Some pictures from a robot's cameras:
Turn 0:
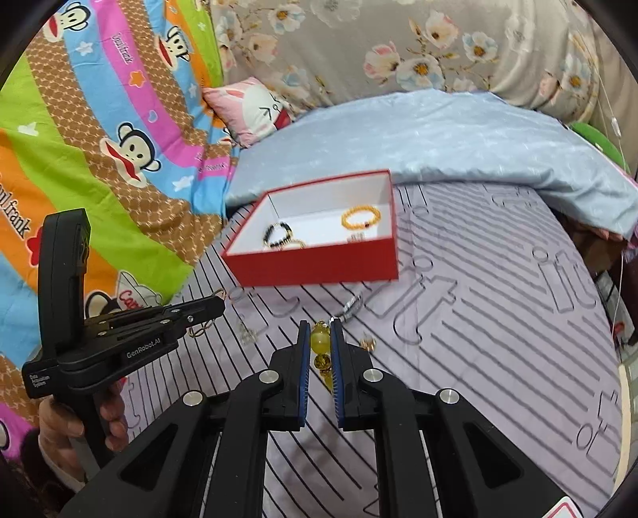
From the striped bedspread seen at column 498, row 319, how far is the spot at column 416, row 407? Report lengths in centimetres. roughly 21.3 cm
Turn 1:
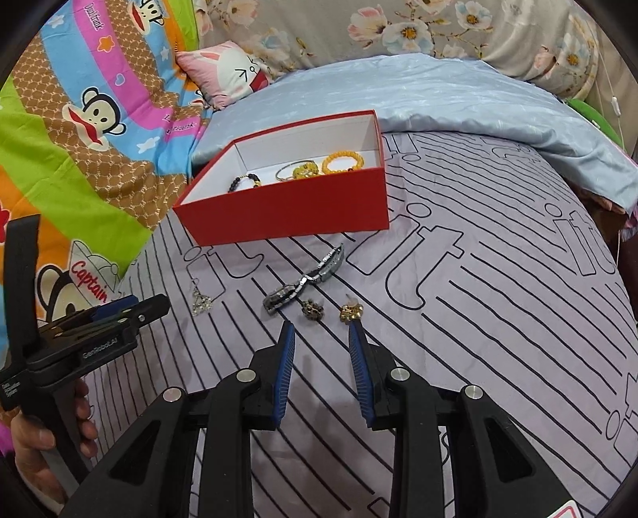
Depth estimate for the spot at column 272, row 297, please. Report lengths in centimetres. roughly 19.5 cm
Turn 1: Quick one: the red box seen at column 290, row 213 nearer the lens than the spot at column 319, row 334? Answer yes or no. no
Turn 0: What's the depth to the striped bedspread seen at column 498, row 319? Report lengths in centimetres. roughly 20.6 cm
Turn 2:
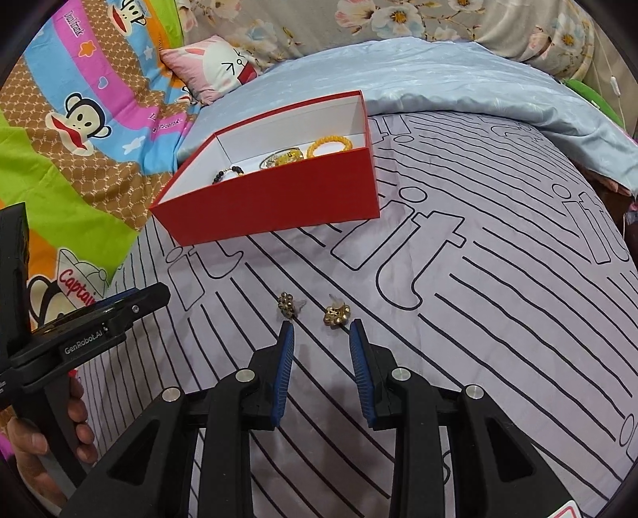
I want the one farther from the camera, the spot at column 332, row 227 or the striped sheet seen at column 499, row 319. the spot at column 332, row 227
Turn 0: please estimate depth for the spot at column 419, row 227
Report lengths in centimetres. roughly 34.1 cm
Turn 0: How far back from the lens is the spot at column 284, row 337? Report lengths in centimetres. roughly 27.8 cm
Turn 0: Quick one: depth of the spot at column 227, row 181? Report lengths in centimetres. roughly 62.0 cm
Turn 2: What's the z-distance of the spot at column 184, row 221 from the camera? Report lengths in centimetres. roughly 22.4 cm
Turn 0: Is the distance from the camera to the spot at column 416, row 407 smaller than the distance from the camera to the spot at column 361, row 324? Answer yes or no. yes
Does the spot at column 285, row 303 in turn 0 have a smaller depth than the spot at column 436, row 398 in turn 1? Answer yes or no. no
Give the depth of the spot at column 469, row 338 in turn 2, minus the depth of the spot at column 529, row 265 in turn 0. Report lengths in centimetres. -10.3 cm
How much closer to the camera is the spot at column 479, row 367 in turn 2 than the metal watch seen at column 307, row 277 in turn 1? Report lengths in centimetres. 9.2 cm
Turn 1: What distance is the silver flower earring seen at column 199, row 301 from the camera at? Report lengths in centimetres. roughly 23.0 cm
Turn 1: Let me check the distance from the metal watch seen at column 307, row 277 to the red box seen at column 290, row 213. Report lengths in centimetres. roughly 6.4 cm
